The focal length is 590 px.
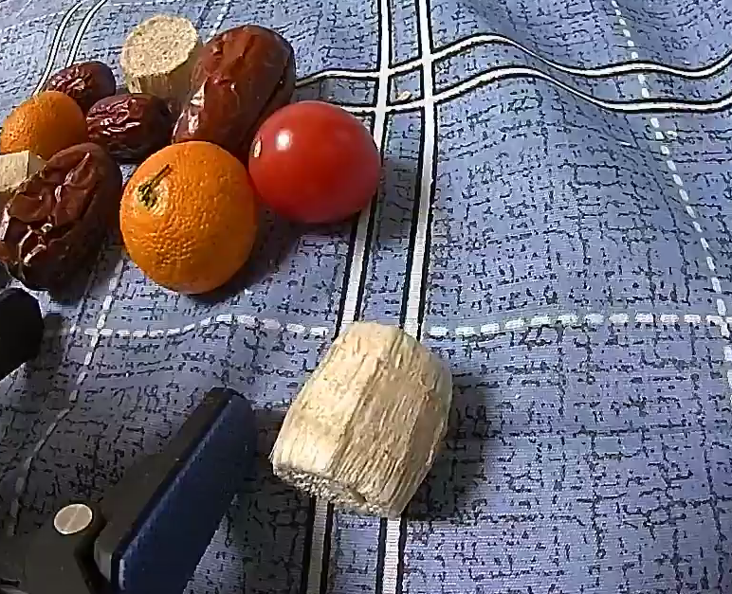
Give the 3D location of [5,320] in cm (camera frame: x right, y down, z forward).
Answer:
(-9.3, 0.9, 12.8)

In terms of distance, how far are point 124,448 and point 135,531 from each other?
0.049 metres

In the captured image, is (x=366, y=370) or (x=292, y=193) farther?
(x=292, y=193)

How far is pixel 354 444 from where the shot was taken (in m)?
0.093

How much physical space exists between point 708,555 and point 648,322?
51 millimetres

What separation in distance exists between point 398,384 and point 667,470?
0.179 feet

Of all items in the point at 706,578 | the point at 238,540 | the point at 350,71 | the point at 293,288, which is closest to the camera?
the point at 706,578

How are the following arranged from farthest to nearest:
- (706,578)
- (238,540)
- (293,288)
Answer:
(293,288), (238,540), (706,578)

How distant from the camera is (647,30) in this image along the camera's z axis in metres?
0.159

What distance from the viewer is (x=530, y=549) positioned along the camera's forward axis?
0.097m

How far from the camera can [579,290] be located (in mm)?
119

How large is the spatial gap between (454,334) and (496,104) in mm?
64

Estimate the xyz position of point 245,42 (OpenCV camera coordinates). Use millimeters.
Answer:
(-36, -69, 150)

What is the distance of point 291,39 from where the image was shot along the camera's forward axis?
0.191 meters

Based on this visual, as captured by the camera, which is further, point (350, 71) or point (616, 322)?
point (350, 71)

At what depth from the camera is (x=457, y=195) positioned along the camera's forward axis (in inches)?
5.51

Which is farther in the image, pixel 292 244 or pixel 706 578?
pixel 292 244

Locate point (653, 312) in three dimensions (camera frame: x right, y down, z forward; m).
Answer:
(0.060, 0.004, 0.112)

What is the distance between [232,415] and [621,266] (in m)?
0.087

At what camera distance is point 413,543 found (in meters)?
0.103

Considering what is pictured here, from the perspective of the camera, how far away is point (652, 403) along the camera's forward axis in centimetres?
10.5

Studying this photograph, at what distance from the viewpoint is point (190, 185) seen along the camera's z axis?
12.2cm

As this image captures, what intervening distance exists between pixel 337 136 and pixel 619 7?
0.117m
